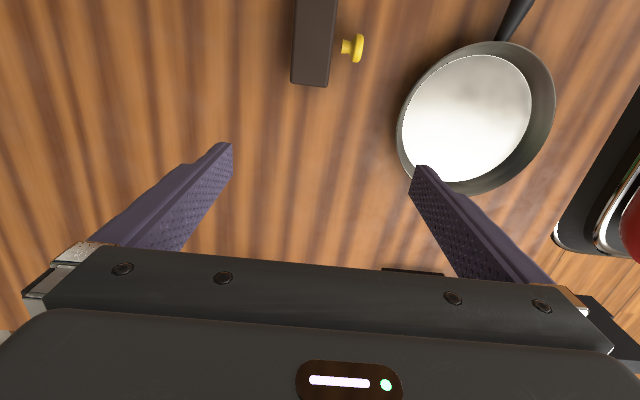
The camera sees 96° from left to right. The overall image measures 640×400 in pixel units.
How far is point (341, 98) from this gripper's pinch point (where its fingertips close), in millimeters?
192

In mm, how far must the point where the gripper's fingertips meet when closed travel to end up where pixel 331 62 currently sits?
199

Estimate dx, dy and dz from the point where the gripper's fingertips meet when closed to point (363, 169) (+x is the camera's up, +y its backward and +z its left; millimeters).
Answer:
(21, -203, -59)

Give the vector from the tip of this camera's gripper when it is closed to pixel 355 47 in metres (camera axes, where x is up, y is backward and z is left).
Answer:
(0.139, -0.098, -0.035)

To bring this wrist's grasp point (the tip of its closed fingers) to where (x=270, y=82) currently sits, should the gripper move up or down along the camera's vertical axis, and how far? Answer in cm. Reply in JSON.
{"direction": "up", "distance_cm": 12.3}

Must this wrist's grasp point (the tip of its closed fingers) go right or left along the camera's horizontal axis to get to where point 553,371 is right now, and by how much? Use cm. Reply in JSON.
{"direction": "right", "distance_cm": 4.4}

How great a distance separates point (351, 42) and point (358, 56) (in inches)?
0.66

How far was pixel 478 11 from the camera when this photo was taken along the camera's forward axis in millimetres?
321

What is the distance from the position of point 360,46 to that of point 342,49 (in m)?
0.020

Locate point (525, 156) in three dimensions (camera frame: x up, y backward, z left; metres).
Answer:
(0.057, -0.378, -0.269)

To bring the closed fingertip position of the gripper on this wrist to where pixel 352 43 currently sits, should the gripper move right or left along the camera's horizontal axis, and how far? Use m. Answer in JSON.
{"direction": "right", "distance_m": 0.032}

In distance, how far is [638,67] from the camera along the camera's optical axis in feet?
1.139

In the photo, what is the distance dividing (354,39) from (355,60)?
20 millimetres

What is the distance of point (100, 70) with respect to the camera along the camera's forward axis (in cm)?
35.1

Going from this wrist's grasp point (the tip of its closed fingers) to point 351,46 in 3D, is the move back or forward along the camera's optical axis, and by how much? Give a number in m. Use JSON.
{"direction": "forward", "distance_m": 0.103}

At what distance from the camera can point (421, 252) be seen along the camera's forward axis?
47.8 centimetres

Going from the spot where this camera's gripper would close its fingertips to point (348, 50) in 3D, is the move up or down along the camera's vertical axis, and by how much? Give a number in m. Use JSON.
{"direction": "up", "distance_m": 0.141}

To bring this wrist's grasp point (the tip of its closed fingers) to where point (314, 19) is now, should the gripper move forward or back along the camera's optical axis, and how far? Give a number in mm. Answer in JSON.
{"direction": "forward", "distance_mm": 89}

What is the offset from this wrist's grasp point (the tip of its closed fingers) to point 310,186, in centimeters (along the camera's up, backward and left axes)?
(-0.2, -21.5, 1.7)

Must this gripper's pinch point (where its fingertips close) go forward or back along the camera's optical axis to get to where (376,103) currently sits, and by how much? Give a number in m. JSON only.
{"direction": "forward", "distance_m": 0.161}
